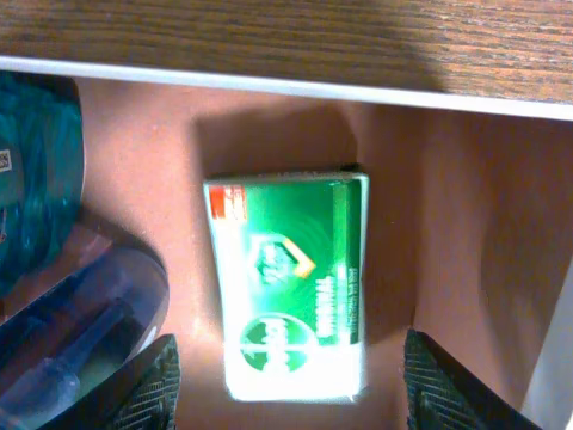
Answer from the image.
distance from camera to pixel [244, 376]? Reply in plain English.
Roughly 15.3 centimeters from the viewpoint.
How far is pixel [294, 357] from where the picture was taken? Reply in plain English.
Roughly 14.8 centimeters.
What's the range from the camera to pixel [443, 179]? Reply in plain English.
The depth is 15.0 centimeters.
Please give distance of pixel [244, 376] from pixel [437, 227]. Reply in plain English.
That's roughly 9.7 centimeters.
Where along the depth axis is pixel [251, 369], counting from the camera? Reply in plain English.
Maybe 15.2 centimeters.
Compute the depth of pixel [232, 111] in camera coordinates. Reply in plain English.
Somewhere near 15.0 centimeters.
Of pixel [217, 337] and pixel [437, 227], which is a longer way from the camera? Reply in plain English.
Pixel [217, 337] is deeper.
